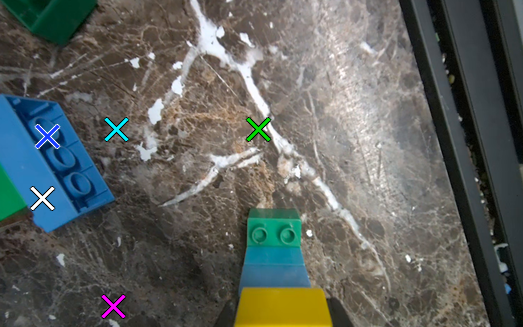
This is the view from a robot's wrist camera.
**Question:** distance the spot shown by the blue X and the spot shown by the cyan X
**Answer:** About 3.2 cm.

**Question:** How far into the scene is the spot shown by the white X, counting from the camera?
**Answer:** Maybe 12.6 cm.

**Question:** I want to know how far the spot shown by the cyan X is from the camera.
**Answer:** About 15.4 cm from the camera.

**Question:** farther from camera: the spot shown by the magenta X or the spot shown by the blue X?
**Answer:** The spot shown by the magenta X, it's more distant.

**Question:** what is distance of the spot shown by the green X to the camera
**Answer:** Looks like 15.1 cm.

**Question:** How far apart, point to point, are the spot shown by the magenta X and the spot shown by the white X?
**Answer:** I'd say 8.6 cm.

